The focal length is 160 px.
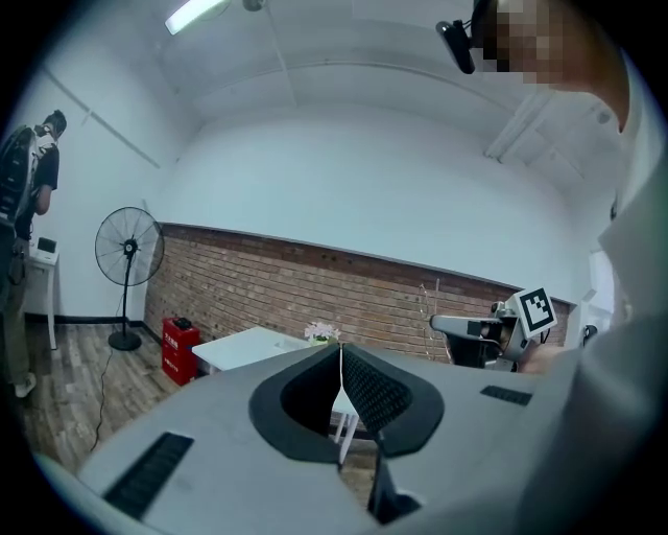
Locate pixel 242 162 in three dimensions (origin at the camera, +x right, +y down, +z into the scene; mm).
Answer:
(-903, -1013, 1235)

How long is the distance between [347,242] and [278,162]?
0.964 m

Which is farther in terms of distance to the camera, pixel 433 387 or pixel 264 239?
pixel 264 239

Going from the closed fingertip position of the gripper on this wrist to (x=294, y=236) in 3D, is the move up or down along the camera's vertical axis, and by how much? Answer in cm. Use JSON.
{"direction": "up", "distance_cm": 26.0}

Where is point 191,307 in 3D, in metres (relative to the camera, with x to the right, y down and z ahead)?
(-1.391, 0.395, 1.183)

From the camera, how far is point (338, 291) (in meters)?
1.101

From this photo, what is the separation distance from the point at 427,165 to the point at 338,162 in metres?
0.732

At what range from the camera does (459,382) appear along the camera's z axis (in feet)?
0.160

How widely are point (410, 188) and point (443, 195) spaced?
0.267m

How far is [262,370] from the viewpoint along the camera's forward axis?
6.8cm

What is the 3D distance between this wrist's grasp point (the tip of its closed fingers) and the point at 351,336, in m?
1.025

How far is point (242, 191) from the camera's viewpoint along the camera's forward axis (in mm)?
1169

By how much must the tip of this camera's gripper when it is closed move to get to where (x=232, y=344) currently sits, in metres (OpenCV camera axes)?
(-0.573, 0.370, 0.610)

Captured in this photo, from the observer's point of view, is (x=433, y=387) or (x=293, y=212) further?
(x=293, y=212)

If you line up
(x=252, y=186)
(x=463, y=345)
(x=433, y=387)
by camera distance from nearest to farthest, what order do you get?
(x=433, y=387), (x=463, y=345), (x=252, y=186)

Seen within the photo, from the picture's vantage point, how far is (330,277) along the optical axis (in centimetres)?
112.4

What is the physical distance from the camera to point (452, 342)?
0.203 m

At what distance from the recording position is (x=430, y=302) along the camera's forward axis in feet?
3.370

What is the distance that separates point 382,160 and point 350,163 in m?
0.263

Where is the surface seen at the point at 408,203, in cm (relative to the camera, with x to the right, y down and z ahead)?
(51.7, -45.3, 101.9)

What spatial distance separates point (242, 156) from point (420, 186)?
1.660 m

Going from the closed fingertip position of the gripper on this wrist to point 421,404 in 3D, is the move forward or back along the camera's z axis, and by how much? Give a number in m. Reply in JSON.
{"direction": "back", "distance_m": 0.068}

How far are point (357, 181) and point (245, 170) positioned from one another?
1031mm

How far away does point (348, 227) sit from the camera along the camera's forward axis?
102.7cm

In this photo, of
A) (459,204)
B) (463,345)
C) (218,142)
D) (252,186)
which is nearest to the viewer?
(463,345)

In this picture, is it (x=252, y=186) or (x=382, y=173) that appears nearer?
(x=382, y=173)

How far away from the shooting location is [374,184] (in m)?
1.063
